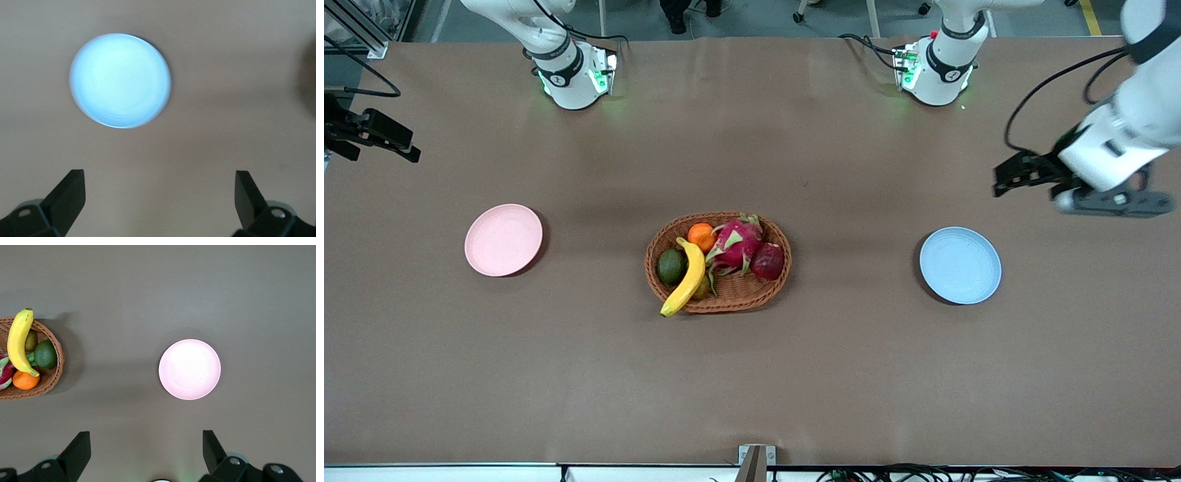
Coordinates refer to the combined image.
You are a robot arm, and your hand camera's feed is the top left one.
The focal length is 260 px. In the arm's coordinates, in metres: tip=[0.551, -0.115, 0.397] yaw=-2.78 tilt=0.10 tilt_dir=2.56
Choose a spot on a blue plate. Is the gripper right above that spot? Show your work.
Blue plate: pixel (120, 79)
Going straight down, the gripper lands at: (160, 88)
Gap right in the image ≈ -0.085 m
Gap up in the image ≈ 0.019 m
Image right, in the arm's axes = (cos(yaw), sin(yaw)) = (cos(-2.78), sin(-2.78)) = (-0.935, -0.354)
Image up, in the arm's axes = (-sin(yaw), cos(yaw)) = (0.354, -0.935)
Move = gap right × image right + gap up × image up = -0.085 × (-0.935, -0.354) + 0.019 × (0.354, -0.935) = (0.086, 0.012) m
New position = tip + move = (0.551, -0.115) + (0.086, 0.012) = (0.637, -0.103) m
Distance to move = √(0.086² + 0.012²) = 0.087 m
Lined up (within 0.02 m)? 0.087 ≥ 0.02, so no
